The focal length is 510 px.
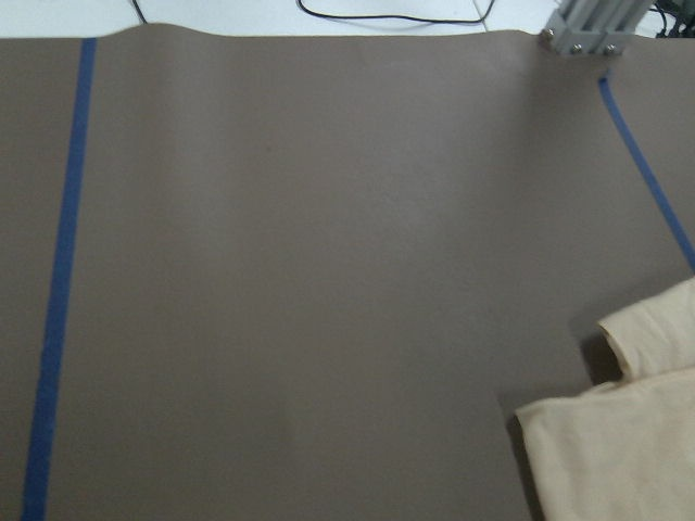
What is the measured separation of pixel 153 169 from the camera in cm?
32.1

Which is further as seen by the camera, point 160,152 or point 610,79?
point 610,79

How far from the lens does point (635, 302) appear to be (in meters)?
0.321

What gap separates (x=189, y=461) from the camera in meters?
0.242

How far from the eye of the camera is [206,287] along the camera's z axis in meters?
0.287

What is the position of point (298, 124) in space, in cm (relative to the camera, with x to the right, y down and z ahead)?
(-3.5, -9.8, 35.5)

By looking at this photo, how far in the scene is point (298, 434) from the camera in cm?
25.5

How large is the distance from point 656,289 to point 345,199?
211 mm

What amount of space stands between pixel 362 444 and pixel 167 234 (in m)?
0.163

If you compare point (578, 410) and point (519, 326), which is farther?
point (519, 326)

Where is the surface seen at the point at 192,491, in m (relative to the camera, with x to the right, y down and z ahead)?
(-0.073, 0.107, 0.236)

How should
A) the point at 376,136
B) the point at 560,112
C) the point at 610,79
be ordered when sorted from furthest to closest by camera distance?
the point at 610,79
the point at 560,112
the point at 376,136

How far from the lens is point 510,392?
281 millimetres

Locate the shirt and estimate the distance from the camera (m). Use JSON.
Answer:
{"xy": [619, 445], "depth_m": 0.275}

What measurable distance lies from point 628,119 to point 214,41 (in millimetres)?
331

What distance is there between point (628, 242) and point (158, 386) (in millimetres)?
309

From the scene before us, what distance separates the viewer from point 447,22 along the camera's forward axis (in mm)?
611

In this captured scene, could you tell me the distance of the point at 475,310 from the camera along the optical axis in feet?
0.992
